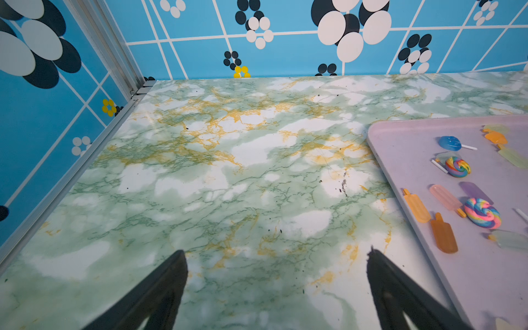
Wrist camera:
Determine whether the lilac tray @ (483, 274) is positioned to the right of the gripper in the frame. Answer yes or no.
yes
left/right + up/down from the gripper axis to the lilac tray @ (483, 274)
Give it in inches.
The gripper should go 6.9 in right and 2.6 in down.
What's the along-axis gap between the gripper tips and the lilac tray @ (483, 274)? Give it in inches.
About 1.3 in along the axis.
